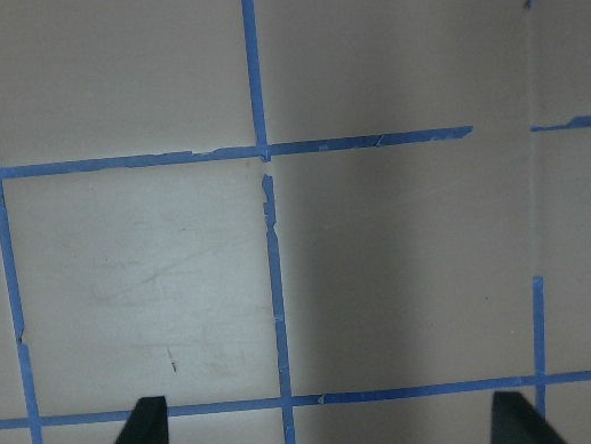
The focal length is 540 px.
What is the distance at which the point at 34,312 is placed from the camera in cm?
48.6

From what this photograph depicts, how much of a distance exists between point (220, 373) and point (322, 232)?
0.16 m

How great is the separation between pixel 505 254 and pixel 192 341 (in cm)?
29.6

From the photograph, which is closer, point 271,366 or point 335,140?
point 335,140

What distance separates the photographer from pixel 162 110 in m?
0.46

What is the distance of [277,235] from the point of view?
18.88 inches

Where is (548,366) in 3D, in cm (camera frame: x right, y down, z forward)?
(23.7, 13.6, 50.7)

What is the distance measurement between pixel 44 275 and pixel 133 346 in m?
0.10

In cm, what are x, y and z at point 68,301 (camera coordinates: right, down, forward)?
(-20.7, 7.2, 48.5)

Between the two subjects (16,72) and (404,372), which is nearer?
(16,72)

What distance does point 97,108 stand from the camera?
1.498 ft

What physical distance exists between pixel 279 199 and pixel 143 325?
170mm

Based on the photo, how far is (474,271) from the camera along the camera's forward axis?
1.606 ft

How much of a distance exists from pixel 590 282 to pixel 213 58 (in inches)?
15.52

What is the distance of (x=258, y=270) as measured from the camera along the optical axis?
1.590ft

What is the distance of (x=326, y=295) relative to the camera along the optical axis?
1.608 feet

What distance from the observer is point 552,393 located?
51.1 centimetres

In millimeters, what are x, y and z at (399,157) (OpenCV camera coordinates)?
(91, -57, 470)

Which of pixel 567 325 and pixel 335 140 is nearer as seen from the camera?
pixel 335 140

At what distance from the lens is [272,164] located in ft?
1.54

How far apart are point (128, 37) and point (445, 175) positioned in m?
0.30
